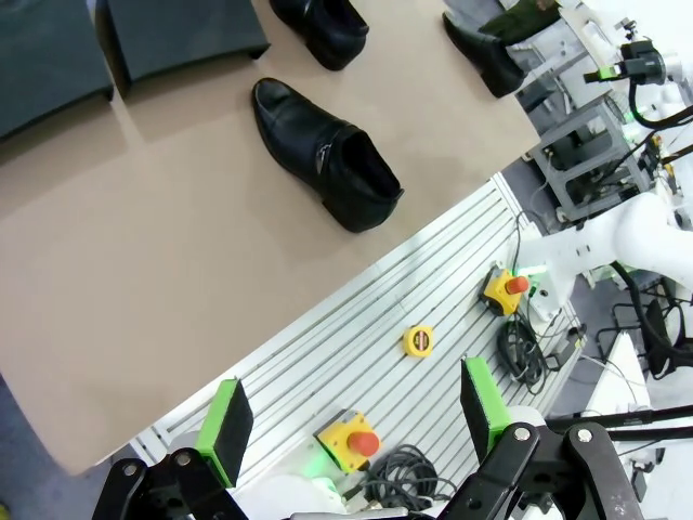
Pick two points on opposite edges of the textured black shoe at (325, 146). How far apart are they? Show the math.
Real size ≈ 10.3 cm
Edge pixels: (296, 176), (348, 123)
Size in pixels = √((348 − 296)² + (176 − 123)²) = 74 px
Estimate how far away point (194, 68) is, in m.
0.507
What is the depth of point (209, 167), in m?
0.489
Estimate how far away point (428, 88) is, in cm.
75.5
